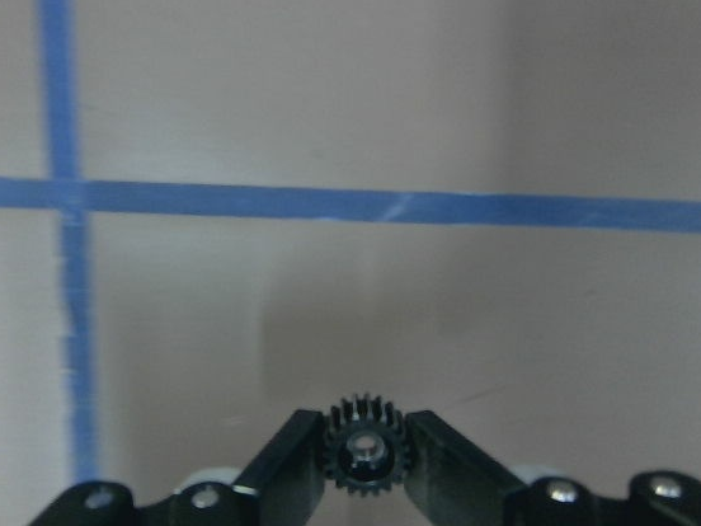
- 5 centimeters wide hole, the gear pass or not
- Yes.
